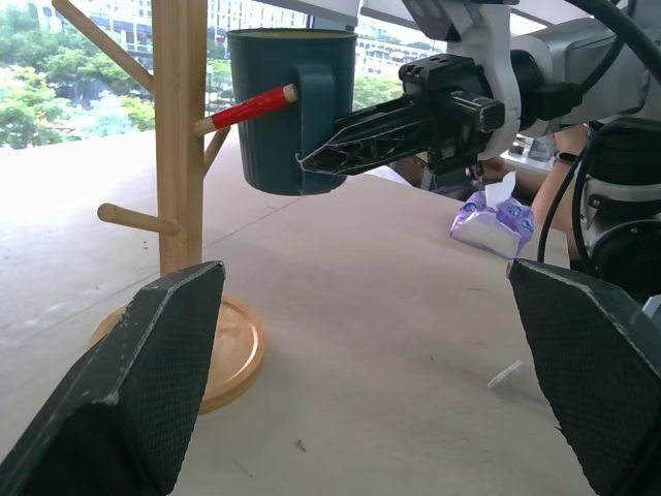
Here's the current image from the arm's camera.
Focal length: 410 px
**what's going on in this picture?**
a robot arm's gripper is holding a dark teal mug by a wooden rack with pegs, on a pale tabletop near a window.

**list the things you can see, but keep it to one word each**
mug, rack, gripper, tissues, table, trees, cables

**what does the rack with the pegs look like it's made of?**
light-colored wood

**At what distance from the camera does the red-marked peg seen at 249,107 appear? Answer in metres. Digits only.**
0.222

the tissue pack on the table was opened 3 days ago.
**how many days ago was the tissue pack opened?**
3 days ago

